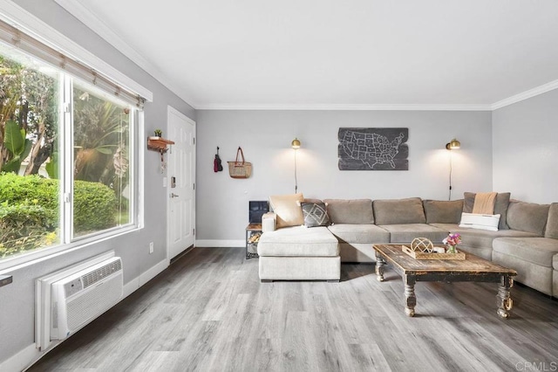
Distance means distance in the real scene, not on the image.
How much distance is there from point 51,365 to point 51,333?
20cm

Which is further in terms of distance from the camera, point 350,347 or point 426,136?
point 426,136

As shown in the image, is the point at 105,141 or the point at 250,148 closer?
the point at 105,141

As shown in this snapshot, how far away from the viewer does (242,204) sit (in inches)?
182

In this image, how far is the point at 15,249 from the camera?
1681 mm

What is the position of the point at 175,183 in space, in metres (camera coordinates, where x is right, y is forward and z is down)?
(-1.50, 3.86, -0.03)

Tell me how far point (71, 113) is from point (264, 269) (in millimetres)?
2343

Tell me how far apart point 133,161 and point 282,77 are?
6.64 feet

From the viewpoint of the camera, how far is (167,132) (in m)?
3.63

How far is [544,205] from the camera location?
3.42 meters

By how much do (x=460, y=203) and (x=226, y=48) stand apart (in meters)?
4.15

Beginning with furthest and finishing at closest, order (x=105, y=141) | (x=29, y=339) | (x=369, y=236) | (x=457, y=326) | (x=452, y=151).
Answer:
1. (x=452, y=151)
2. (x=369, y=236)
3. (x=105, y=141)
4. (x=457, y=326)
5. (x=29, y=339)

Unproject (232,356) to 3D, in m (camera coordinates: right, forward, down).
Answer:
(-0.31, 1.78, 1.14)

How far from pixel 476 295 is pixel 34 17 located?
433cm

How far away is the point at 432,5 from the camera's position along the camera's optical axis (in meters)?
1.99

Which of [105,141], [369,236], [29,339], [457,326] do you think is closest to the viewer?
[29,339]

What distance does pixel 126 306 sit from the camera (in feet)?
8.12

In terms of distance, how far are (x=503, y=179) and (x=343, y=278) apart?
336cm

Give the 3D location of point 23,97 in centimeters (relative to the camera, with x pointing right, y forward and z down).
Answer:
(-168, 175, -58)

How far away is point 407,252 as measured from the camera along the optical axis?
9.17 ft

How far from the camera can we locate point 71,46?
6.49 feet

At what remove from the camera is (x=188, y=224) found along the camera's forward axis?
4348 millimetres

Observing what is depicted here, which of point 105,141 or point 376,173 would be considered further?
point 376,173
